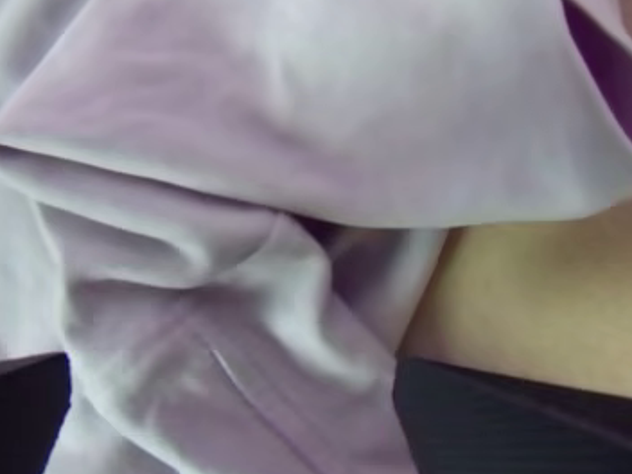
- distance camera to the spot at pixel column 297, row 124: 11.8 cm
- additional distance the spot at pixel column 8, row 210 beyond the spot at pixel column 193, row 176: 6.4 cm
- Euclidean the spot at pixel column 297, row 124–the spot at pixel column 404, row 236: 3.7 cm
